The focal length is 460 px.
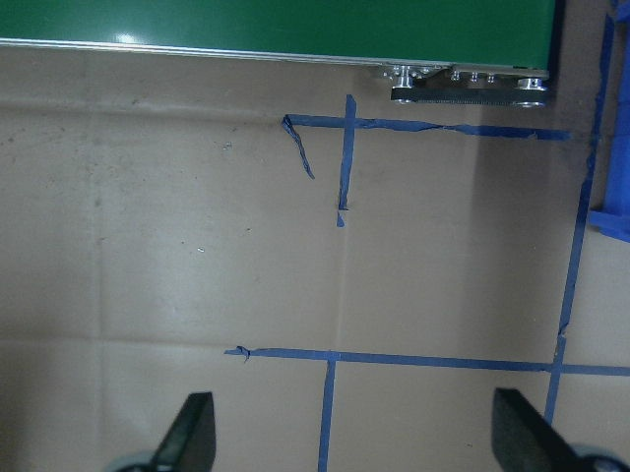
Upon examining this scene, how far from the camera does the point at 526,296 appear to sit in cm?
47.3

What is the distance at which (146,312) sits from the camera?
1.565 feet

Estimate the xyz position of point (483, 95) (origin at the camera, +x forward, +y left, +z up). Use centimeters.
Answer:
(37.8, -13.8, 11.6)

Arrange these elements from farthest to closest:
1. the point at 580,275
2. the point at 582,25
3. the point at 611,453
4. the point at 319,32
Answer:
the point at 611,453 > the point at 580,275 > the point at 582,25 > the point at 319,32

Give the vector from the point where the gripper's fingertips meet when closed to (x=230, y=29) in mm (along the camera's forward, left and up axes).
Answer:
(204, 80, 222)

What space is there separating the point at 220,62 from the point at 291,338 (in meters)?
0.285

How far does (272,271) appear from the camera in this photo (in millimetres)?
469

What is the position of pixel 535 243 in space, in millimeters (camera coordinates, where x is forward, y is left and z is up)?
(464, -222, -7)

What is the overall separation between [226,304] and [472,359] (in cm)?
26.5

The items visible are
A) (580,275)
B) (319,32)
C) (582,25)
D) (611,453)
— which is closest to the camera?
(319,32)

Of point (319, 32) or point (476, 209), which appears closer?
point (319, 32)

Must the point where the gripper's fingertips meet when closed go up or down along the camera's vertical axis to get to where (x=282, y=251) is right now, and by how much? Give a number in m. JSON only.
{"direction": "up", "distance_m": 0.042}

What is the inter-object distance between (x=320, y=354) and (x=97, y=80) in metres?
0.351

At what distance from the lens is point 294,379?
489 millimetres

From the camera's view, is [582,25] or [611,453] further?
[611,453]

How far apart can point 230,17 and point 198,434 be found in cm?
33.0

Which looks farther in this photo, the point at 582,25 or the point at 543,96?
the point at 582,25

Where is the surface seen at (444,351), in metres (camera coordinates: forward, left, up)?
(0.483, -0.134, -0.122)

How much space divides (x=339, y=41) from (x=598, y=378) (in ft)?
1.431

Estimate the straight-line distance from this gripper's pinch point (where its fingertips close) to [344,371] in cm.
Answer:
33.9

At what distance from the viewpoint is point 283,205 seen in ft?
1.502

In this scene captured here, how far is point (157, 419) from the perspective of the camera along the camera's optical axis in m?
0.497

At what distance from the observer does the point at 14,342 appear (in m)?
0.483

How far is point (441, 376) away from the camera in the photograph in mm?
488

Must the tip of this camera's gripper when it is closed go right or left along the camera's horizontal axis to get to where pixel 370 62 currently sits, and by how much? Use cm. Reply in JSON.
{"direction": "right", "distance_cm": 3.1}

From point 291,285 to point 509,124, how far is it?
26.7 cm

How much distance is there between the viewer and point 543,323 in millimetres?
478
